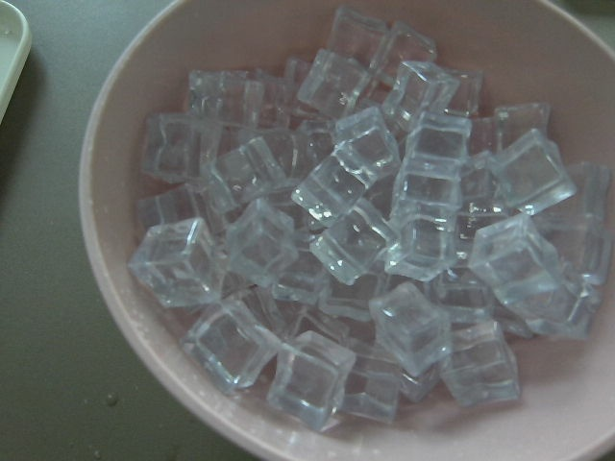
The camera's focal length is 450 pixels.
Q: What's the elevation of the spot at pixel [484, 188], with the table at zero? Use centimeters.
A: 6.1 cm
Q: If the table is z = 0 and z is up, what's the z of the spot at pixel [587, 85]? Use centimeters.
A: 7.8 cm
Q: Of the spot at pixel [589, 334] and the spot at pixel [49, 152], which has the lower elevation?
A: The spot at pixel [49, 152]
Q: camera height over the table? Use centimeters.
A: 22.2 cm
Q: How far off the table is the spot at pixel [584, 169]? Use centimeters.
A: 7.1 cm
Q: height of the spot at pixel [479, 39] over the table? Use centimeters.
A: 7.2 cm
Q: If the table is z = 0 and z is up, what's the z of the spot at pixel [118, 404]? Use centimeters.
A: 0.0 cm
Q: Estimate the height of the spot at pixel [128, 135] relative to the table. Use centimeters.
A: 8.2 cm
